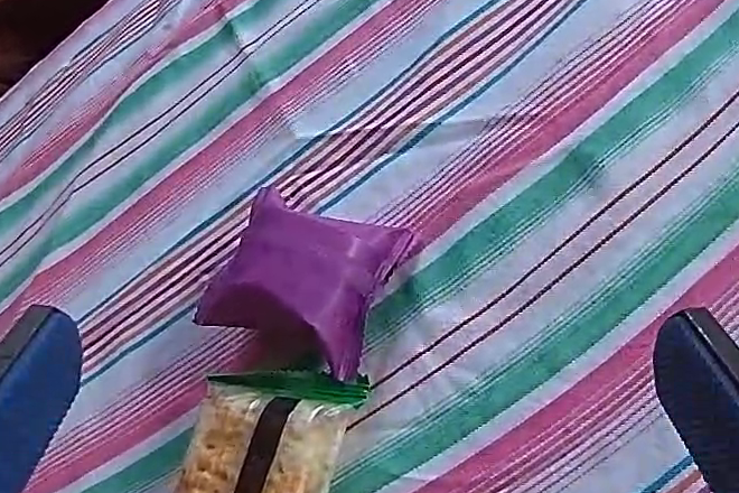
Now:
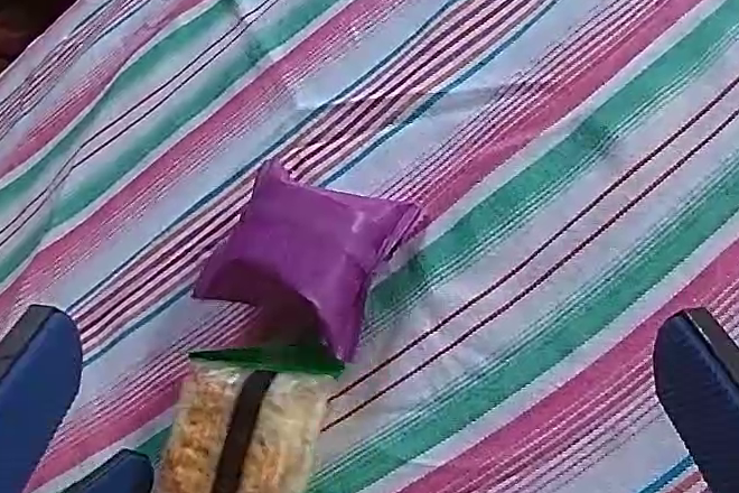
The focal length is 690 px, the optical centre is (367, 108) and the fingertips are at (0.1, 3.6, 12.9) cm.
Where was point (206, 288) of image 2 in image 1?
[208, 313]
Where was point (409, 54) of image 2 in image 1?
[403, 86]
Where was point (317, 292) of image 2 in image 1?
[316, 316]
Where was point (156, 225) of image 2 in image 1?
[155, 249]
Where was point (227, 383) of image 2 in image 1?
[247, 408]
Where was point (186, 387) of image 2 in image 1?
[202, 410]
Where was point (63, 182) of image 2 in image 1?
[62, 205]
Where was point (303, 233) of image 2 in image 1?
[302, 259]
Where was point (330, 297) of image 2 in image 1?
[330, 320]
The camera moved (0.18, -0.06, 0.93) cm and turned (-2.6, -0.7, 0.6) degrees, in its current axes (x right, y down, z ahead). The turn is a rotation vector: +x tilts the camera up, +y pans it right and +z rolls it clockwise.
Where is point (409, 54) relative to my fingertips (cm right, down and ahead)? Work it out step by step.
Same point in image 1: (403, 86)
Lens distortion: small
Without the rotation = (403, 86) rotated by (2.6, 0.7, -0.6) degrees = (411, 54)
Parallax in x = 411 − 409 = 2 px, too small to triangulate
Depth ≈ 26.0 cm
Right of the camera = (x − centre x) × depth / focal length = (409 − 367) × 26.0 / 690 = 1.6 cm
Down from the camera = (y − centre y) × depth / focal length = (54 − 108) × 26.0 / 690 = -2.0 cm
From the fingertips = (right, down, depth) − fingertips = (1.6, -2.0, 26.0) − (0.1, 3.6, 12.9) = (1.5, -5.6, 13.1) cm
Is that point where the fingertips would close? no
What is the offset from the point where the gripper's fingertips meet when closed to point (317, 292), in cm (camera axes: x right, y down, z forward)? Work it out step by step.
Same point in image 1: (316, 316)
Lens distortion: too large to triangulate
Depth ≈ 19.5 cm
Right of the camera ≈ -1.4 cm
Down from the camera ≈ 5.4 cm
From the fingertips = (right, down, depth) − fingertips = (-1.4, 5.4, 19.5) − (0.1, 3.6, 12.9) = (-1.5, 1.8, 6.6) cm
Is that point where the fingertips would close? no
